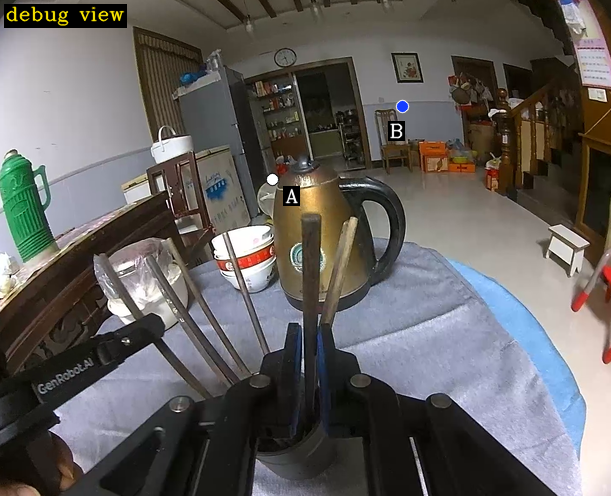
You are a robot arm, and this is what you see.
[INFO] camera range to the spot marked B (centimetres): 374.0
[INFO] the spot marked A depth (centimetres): 359.1
